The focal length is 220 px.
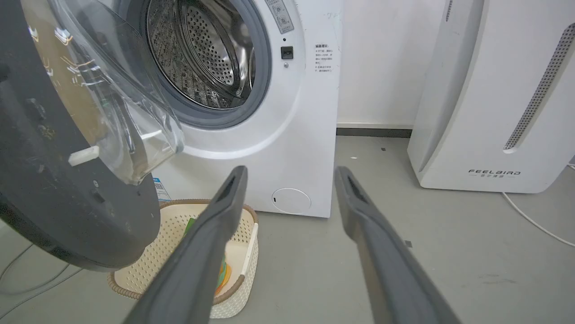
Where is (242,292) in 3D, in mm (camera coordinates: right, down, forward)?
(-88, 266, 437)

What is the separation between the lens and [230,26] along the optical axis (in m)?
0.741

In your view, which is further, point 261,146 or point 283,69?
point 261,146

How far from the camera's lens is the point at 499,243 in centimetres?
56.7

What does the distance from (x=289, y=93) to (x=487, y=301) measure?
632mm

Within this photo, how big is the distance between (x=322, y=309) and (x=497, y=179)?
2.106ft

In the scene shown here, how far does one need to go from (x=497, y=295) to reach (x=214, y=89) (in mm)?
994

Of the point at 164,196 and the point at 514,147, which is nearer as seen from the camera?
the point at 514,147

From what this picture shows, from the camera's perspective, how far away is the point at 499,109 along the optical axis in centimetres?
51.5

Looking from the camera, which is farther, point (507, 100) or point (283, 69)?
point (507, 100)

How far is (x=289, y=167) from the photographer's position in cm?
55.5

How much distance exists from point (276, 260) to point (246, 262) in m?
0.189

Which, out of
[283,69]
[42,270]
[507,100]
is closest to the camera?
[283,69]

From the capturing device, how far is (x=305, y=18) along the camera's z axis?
0.355 m

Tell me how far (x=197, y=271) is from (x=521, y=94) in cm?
73.0

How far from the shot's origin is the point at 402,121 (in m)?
0.943

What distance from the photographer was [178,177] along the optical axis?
0.659m

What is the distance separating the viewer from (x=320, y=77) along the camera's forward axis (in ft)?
1.330

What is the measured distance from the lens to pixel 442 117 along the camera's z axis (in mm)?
606

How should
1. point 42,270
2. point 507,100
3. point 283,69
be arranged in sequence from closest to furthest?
point 283,69, point 507,100, point 42,270

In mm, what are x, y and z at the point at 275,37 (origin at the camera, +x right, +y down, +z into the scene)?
(-19, -220, 398)

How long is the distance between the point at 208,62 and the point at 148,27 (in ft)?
0.970

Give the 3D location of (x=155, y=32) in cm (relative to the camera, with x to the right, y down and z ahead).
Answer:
(-32.6, -31.6, 53.9)
